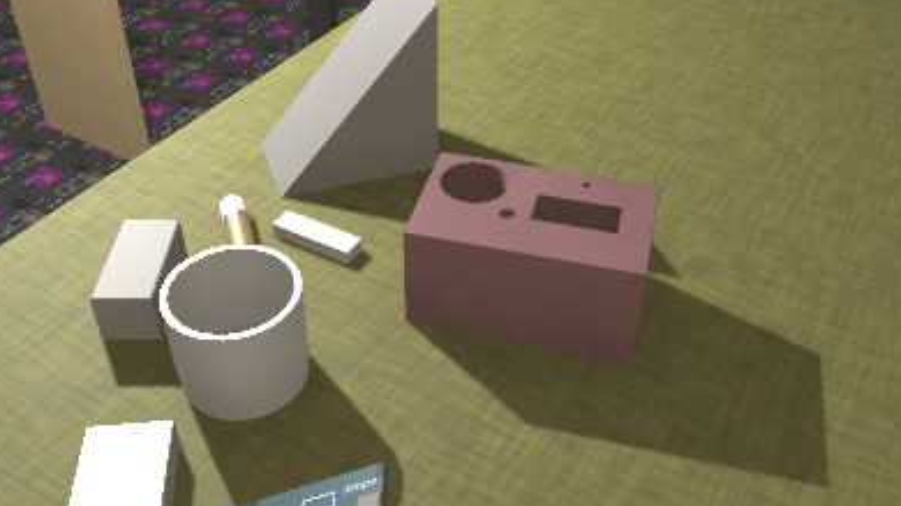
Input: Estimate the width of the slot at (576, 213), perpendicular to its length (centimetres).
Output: 2.5 cm.
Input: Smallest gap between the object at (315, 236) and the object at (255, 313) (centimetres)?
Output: 7.1 cm.
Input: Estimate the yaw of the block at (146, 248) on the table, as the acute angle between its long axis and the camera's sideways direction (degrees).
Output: 90 degrees.
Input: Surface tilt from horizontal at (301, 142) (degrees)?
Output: 48 degrees.
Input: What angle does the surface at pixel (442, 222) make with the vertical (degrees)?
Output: 90 degrees.
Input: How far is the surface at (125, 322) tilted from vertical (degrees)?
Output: 0 degrees.
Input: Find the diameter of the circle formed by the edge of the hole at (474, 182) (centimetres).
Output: 4.2 cm.
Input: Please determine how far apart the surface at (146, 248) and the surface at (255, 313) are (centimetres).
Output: 8.2 cm.
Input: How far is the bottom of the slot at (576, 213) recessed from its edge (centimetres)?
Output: 1.6 cm.
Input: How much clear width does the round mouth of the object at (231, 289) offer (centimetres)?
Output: 6.8 cm.
